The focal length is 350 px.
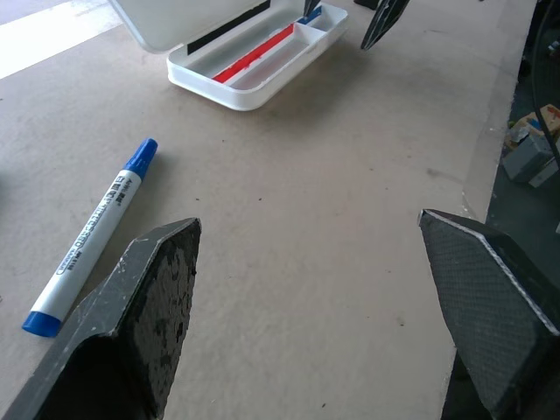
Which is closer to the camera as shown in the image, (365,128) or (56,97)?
(56,97)

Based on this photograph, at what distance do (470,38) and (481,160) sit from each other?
0.231 m

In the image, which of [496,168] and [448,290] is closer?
[448,290]

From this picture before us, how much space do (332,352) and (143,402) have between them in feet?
0.388

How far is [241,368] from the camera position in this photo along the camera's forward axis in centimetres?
15.5

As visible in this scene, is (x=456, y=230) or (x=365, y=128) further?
(x=365, y=128)

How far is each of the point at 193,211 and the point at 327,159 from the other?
10.3cm

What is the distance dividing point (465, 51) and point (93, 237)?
42.8cm

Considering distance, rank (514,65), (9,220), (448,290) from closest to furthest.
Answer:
(448,290) < (9,220) < (514,65)

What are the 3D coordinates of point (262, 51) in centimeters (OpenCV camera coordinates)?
(-1.5, -13.7, 29.3)

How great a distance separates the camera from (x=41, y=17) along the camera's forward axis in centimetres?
28.1

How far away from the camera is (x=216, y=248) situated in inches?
7.42

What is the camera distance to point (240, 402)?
0.481ft

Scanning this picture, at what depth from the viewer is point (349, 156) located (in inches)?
10.00

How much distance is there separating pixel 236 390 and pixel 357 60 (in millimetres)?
309

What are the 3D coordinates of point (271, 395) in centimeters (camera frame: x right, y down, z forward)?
(-0.4, 8.1, 15.1)

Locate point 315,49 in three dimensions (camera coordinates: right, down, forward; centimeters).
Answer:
(3.0, -13.8, 29.1)

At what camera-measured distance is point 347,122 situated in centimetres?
27.7

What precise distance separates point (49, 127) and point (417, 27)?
1.323 ft

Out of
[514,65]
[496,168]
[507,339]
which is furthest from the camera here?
[514,65]

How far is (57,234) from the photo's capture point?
17.6cm

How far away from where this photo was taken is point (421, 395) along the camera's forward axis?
0.529 feet

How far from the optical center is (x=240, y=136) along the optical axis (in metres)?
0.245
